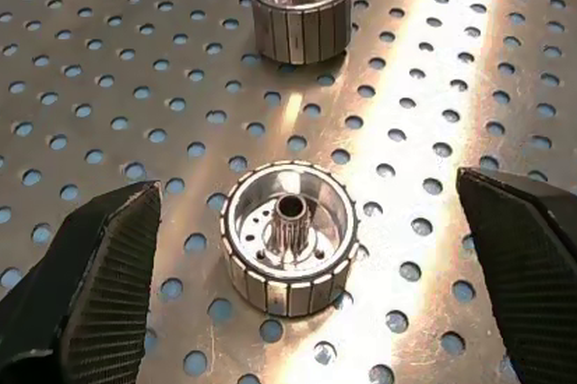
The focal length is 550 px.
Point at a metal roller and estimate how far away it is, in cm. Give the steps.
Location: (302, 3)
Endpoints: (253, 14), (349, 14)
Apparent size = 349 - 253 = 96 px
Actual size ~ 3.3 cm
Distance from the camera = focal length * actual size / apparent size = 550 * 3.3 / 96 = 18.9 cm
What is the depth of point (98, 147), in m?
0.180
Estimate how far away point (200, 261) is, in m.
0.155
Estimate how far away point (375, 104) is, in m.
0.186
